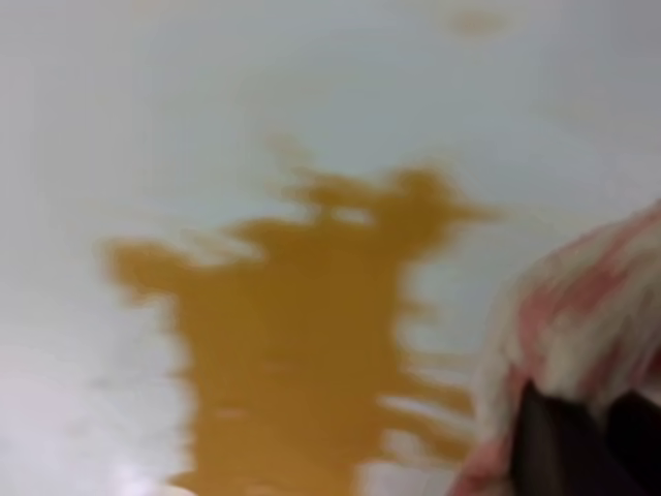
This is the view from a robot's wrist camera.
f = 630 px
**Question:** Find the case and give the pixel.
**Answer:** Case not found.

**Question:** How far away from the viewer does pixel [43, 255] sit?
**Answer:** ~0.270m.

